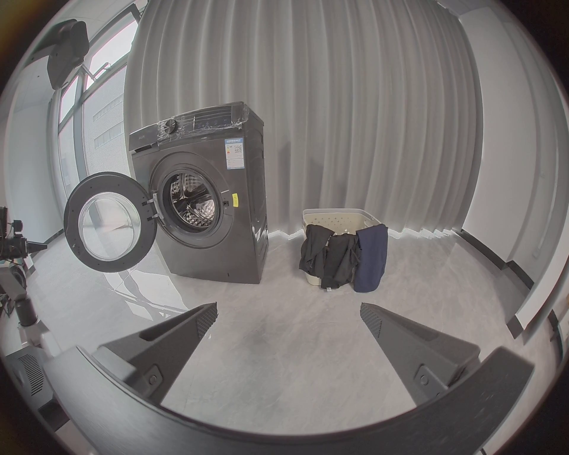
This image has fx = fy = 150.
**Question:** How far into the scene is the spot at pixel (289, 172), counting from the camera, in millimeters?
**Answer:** 1044 mm

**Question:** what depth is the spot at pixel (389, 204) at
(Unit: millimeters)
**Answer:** 1110 mm

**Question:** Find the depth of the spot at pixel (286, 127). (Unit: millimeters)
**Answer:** 911 mm

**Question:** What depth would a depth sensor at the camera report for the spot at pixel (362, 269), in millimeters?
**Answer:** 669 mm

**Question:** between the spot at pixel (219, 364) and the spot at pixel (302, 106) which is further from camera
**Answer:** the spot at pixel (302, 106)

